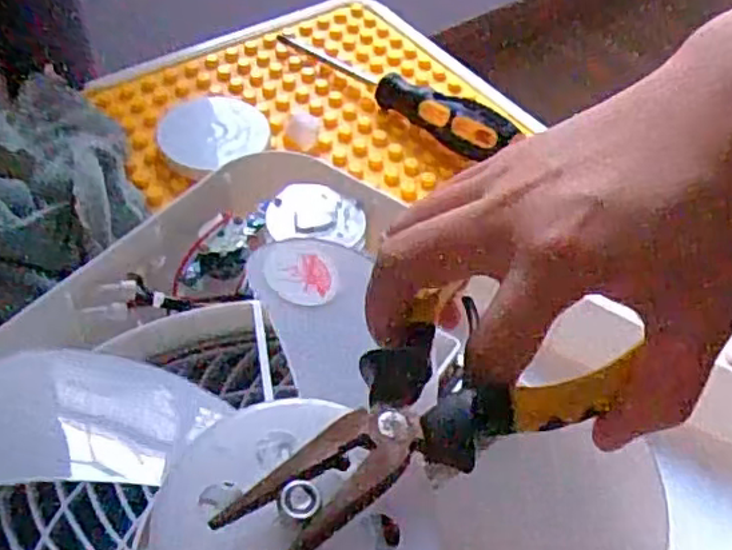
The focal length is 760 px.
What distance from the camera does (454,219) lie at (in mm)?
246

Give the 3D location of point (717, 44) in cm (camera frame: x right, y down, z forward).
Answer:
(11.5, -7.5, 25.1)

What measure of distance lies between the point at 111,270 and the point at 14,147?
99mm

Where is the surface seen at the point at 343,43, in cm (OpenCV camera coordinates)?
(-1.6, -17.0, 56.2)

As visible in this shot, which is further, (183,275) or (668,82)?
(183,275)

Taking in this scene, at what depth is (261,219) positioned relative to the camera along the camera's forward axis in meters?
0.390

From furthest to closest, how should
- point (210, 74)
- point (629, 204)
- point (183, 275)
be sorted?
point (210, 74)
point (183, 275)
point (629, 204)

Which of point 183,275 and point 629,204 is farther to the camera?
point 183,275

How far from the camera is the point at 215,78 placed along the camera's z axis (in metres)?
0.522

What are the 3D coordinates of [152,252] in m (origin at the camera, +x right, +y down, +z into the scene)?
(-0.101, -0.010, 0.361)

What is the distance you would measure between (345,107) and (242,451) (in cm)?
32.0

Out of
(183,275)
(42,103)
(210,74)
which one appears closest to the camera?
(183,275)

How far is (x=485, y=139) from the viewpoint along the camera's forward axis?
1.503ft

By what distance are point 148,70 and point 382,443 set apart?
1.251ft

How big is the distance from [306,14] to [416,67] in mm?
100

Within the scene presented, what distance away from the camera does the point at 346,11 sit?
23.07 inches

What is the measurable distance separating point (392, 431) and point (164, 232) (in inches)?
7.23

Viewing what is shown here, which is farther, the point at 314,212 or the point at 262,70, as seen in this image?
the point at 262,70

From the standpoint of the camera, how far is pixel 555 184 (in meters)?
0.233

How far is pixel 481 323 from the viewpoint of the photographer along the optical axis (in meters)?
0.233

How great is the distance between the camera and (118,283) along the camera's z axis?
35.0 cm

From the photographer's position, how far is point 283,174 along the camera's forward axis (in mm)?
400

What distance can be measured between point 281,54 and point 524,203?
358 millimetres
